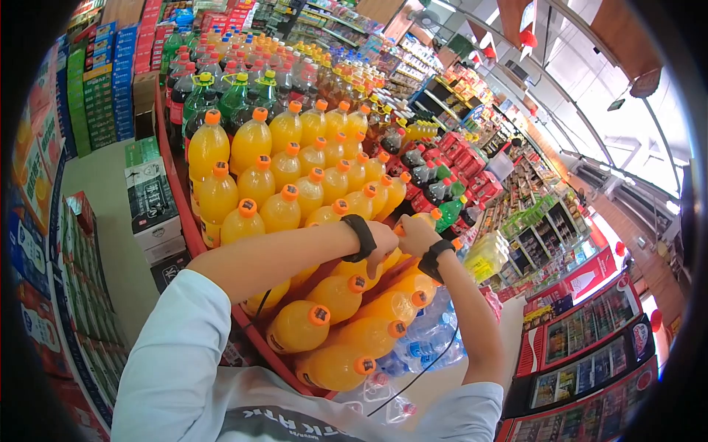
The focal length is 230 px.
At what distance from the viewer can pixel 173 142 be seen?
521mm

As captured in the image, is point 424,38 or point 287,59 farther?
point 424,38

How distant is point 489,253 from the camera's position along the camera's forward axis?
692mm

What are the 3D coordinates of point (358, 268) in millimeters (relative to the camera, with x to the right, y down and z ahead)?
(10, 103, 446)

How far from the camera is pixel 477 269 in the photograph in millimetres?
725

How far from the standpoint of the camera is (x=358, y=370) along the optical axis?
0.852 feet

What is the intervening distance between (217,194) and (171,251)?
1.823ft

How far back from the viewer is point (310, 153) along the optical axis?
21.52 inches

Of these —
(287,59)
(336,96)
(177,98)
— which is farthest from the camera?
(336,96)

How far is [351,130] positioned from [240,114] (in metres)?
0.336

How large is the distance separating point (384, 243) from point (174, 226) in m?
0.694

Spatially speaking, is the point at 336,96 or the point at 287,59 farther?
the point at 336,96

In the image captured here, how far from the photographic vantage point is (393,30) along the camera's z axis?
2.341m

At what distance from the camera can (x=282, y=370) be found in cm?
38.9

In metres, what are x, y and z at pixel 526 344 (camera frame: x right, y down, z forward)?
(2.376, 1.757, 2.032)

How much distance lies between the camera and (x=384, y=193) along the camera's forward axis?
60.7 centimetres

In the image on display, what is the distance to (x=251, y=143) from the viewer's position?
1.373 feet

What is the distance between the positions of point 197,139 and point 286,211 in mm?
234

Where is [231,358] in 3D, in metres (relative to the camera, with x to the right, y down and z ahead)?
(-0.408, 0.477, 0.566)

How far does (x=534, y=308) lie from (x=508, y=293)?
1202 mm

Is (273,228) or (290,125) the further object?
(290,125)

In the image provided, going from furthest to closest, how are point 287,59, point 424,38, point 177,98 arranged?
point 424,38 > point 287,59 > point 177,98

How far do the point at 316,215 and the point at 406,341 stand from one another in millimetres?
428
